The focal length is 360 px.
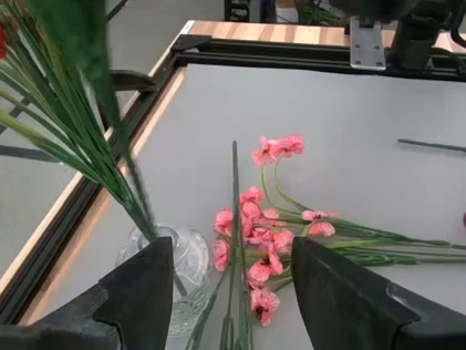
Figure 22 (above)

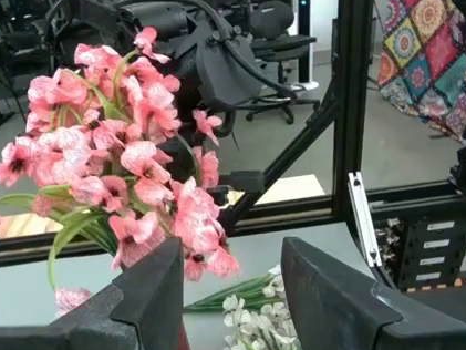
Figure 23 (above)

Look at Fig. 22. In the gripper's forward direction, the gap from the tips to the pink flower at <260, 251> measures 194 millimeters.
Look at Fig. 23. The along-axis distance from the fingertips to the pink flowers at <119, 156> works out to 104 millimeters.
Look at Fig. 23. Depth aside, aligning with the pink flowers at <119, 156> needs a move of 57 millimeters to the left and 4 millimeters up.
